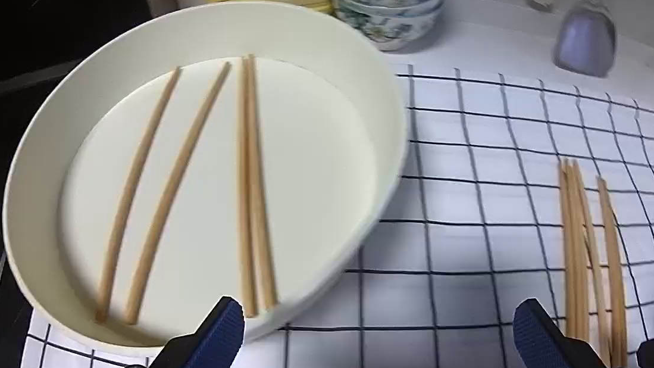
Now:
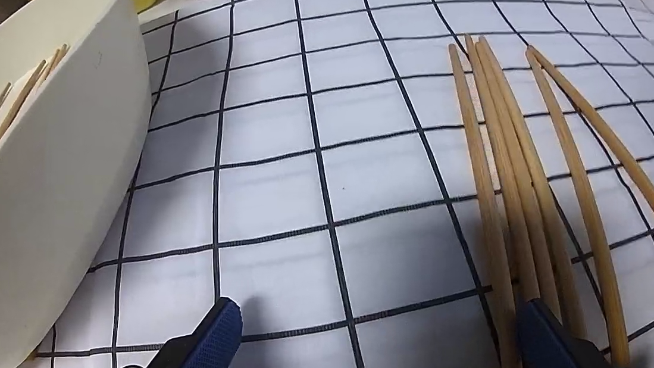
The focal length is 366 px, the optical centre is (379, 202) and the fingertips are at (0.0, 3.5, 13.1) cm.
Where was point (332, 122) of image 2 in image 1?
[491, 208]
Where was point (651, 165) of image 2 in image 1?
[649, 267]
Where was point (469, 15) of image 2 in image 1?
[568, 137]
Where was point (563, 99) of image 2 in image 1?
[612, 216]
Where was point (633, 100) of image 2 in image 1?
[650, 222]
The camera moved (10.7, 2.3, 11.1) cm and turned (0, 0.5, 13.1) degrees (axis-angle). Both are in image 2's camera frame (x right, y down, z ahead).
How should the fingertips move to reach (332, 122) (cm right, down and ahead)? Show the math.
Same point in image 1: (491, 208)
Lens distortion: small
Without the rotation = (491, 208) rotated by (0, -0.5, -13.1) degrees = (486, 183)
Disparity in x = 486 - 332 = 154 px
Pixels from centre = 486 - 379 = 107 px
Depth = (focal length × move right - pixels from centre × move ahead) / disparity = (366 × 10.7 - 107 × 11.1) / 154 = (3916.2 - 1187.7) / 154 = 2728.5 / 154 = 17.7 cm
Right of the camera = (x - centre x) × depth / focal length = (332 - 379) × 17.7 / 366 = -2.3 cm
Down from the camera = (y - centre y) × depth / focal length = (122 - 202) × 17.7 / 366 = -3.9 cm
Offset = (right, down, depth) - fingertips = (-2.3, -3.9, 17.7) - (0.0, 3.5, 13.1) = (-2.3, -7.4, 4.6) cm
Between the fingers? no
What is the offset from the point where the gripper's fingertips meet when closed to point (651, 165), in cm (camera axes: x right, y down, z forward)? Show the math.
Same point in image 1: (649, 267)
Lens distortion: too large to triangulate
Estimated depth ≈ 15.7 cm
Right of the camera ≈ 14.7 cm
Down from the camera ≈ -2.0 cm
Offset = (right, down, depth) - fingertips = (14.7, -2.0, 15.7) - (0.0, 3.5, 13.1) = (14.7, -5.5, 2.6) cm
Between the fingers? no
